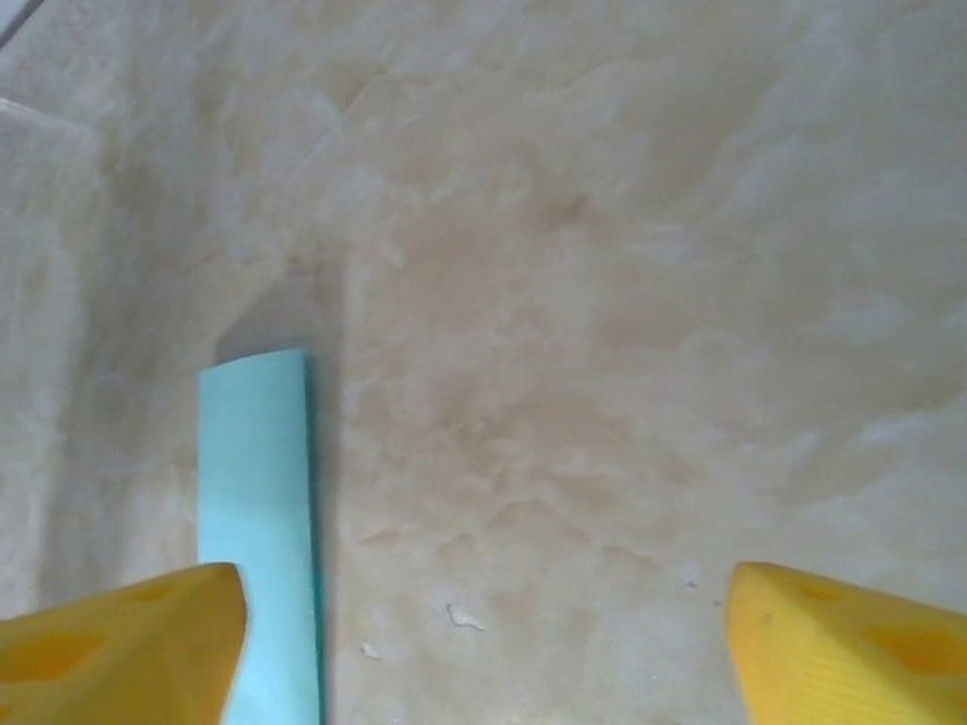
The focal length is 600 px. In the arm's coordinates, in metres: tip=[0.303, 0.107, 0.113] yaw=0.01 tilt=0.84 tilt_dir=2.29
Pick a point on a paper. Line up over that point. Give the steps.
Paper: at (257, 502)
Spot straight below the gripper: (689, 527)
Offset right in the picture: about -0.212 m
Offset up in the picture: about 0.000 m
Picture right, in the arm's axes = (cos(yaw), sin(yaw)) = (cos(0.01), sin(0.01)) = (1.000, 0.010)
Picture up, in the arm's axes = (-sin(yaw), cos(yaw)) = (-0.010, 1.000)
Move = offset right * picture right + offset up * picture up = -0.212 * (1.000, 0.010) + 0.000 * (-0.010, 1.000) = (-0.212, -0.002) m
Target = tip + move = (0.303, 0.107) + (-0.212, -0.002) = (0.091, 0.105) m
Length of the move = sqrt((-0.212)^2 + (-0.002)^2) = 0.212 m
Lined up before moving (within 0.02 m)? 0.212 >= 0.02, so no
